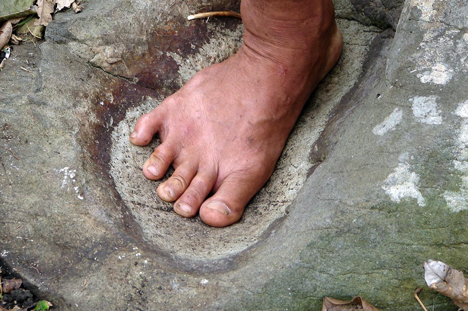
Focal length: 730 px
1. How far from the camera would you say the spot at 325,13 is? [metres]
0.538 metres
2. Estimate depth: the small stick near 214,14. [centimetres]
61.4 centimetres
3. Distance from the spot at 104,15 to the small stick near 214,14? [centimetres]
9.7 centimetres
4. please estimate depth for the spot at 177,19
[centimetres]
60.1 centimetres
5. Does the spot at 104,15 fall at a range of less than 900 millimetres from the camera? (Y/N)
Y
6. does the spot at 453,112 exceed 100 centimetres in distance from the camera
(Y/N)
N
